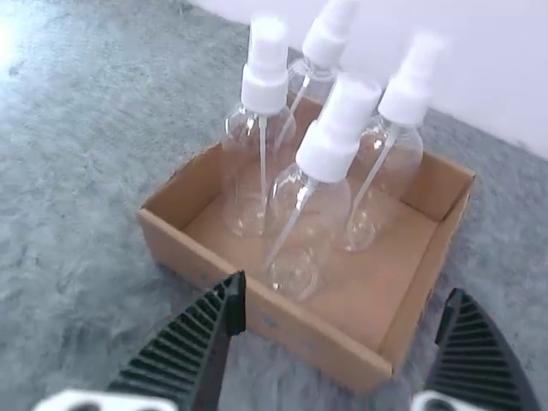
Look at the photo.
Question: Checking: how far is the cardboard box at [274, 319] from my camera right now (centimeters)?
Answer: Roughly 20.5 centimetres

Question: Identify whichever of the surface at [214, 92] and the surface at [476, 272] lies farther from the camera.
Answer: The surface at [214, 92]

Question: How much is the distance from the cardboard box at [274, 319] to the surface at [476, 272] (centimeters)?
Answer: Roughly 15.7 centimetres

